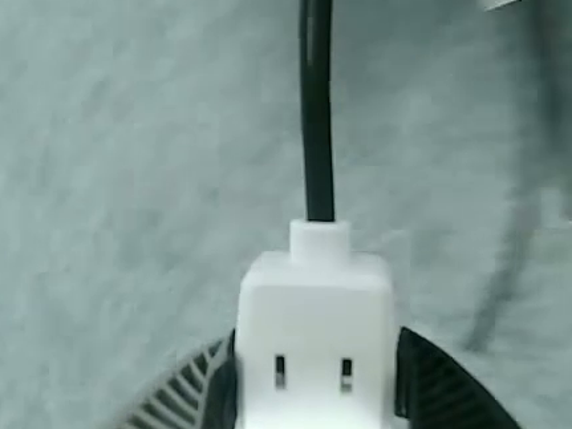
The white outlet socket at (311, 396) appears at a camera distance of 4.4 inches.
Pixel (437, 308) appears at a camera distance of 9.5 inches.
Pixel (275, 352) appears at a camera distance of 4.4 inches.
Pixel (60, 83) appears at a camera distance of 11.4 inches.
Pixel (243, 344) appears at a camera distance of 4.5 inches.
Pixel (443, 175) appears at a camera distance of 9.1 inches.
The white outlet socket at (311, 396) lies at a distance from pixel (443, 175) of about 5.5 inches.
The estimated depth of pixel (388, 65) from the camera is 9.1 inches.
